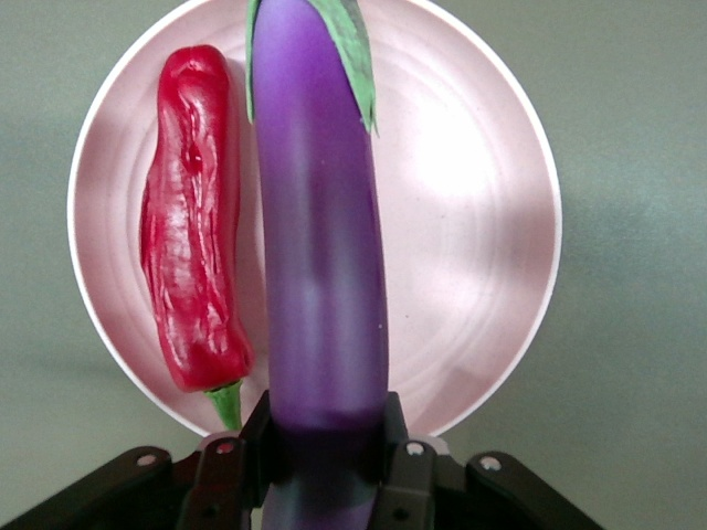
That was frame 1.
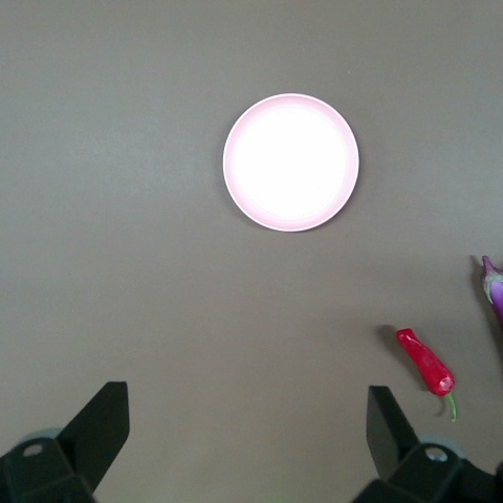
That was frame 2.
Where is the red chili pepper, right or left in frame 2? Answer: right
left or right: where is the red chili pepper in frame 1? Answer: left
